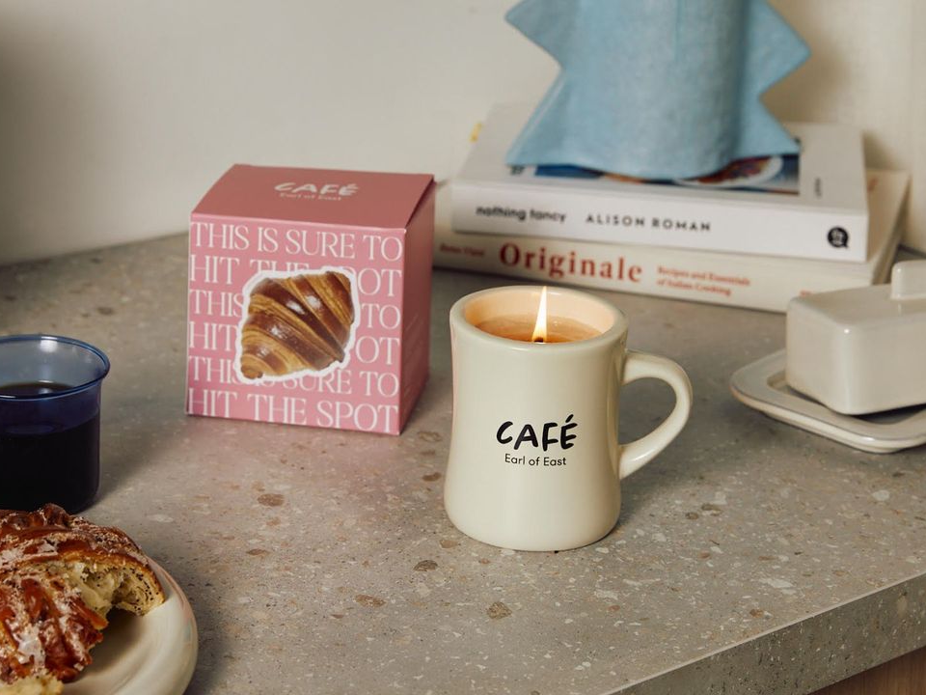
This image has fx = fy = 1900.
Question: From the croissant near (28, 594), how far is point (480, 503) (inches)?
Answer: 8.3 inches

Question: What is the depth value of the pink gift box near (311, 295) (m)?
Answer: 0.931 metres

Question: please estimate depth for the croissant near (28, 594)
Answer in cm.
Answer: 74.1 centimetres

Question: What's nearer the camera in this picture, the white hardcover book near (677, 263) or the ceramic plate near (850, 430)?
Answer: The ceramic plate

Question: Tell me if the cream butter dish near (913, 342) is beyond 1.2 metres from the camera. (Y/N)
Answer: N

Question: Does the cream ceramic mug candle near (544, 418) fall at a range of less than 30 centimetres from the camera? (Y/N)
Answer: N

